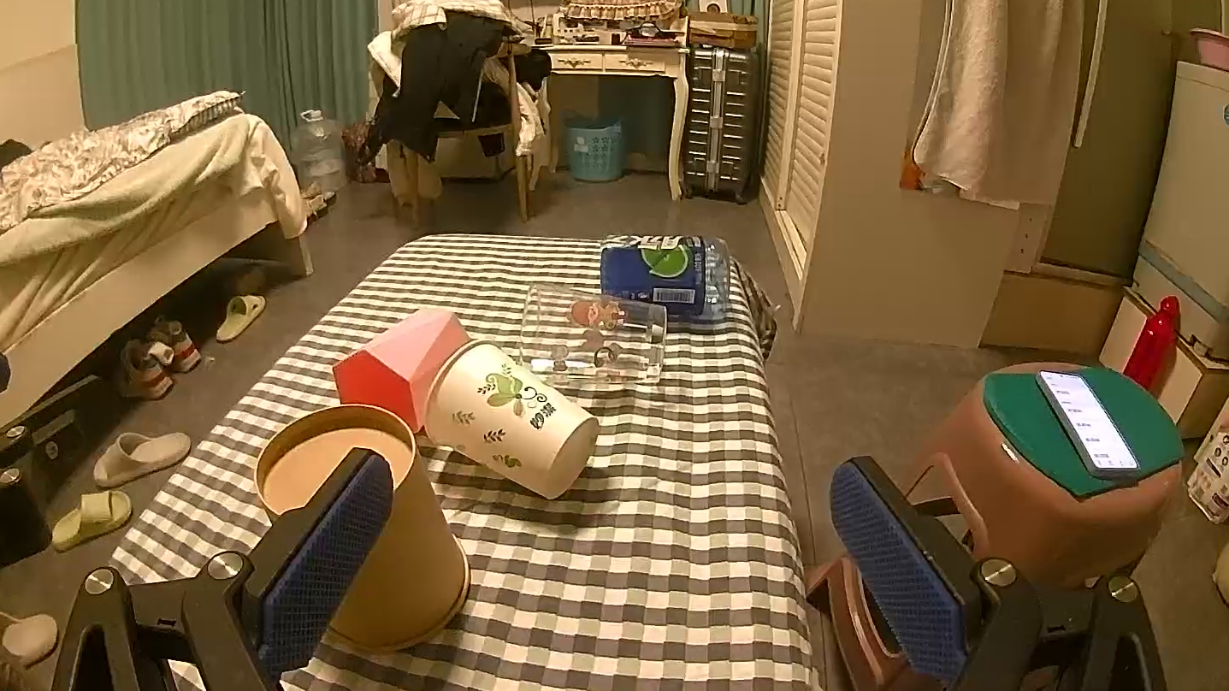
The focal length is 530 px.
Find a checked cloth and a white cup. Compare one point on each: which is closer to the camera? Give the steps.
Checked cloth: at (616, 680), depth ≈ 18.6 cm
White cup: at (487, 410), depth ≈ 27.0 cm
Depths: 18.6 < 27.0
Answer: checked cloth
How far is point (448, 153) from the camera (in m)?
2.464
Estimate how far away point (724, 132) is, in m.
2.264
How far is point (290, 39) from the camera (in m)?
2.802
